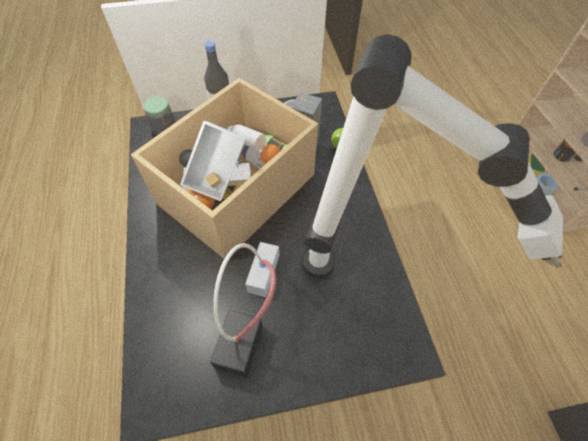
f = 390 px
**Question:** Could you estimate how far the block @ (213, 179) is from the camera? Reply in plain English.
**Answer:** Close to 102.5 centimetres.

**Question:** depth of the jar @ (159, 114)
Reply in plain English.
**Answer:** Around 126.0 centimetres.

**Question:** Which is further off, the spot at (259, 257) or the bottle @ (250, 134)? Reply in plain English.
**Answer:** The bottle @ (250, 134) lies farther out.

